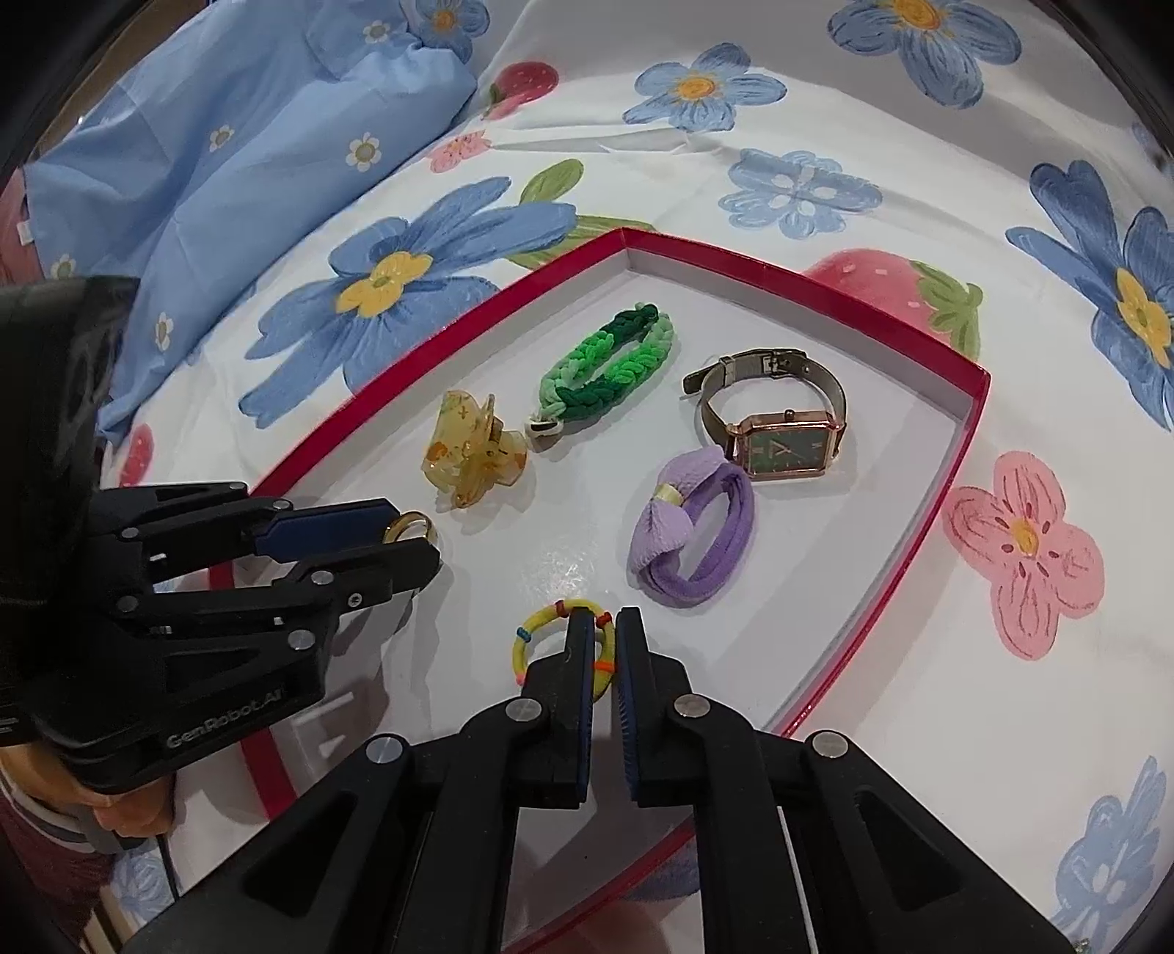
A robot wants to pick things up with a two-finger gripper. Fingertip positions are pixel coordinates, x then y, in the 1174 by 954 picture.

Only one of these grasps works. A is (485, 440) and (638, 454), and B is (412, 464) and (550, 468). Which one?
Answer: B

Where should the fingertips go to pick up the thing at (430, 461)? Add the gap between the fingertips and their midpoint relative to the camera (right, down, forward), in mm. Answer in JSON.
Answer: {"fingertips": [[451, 545], [502, 380]], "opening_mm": 84, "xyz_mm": [-48, -21, 177]}

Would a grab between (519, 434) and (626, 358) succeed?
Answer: No

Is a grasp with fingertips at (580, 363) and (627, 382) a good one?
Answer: No

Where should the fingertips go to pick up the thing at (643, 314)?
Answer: [[558, 354], [655, 395]]

